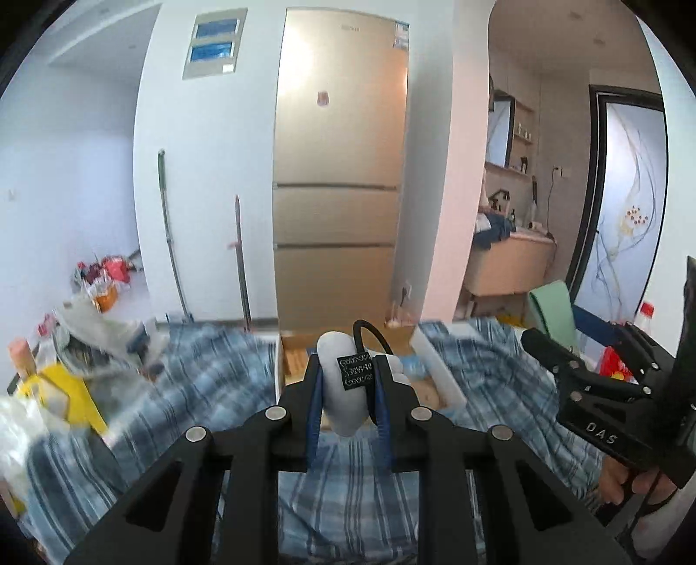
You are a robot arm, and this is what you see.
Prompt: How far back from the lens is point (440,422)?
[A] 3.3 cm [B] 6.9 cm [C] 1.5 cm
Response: B

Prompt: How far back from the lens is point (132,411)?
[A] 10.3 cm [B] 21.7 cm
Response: B

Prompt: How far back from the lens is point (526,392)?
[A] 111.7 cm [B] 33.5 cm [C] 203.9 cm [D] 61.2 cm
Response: B

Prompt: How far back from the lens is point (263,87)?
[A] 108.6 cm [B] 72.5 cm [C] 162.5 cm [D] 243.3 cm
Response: A

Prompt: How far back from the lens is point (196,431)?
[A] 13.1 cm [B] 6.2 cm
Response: B

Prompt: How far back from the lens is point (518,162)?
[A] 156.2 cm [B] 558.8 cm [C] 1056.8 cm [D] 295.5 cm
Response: A

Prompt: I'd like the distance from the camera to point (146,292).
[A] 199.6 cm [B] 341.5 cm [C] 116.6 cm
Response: A

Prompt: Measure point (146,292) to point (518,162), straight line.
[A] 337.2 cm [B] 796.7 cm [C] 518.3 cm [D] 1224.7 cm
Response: A

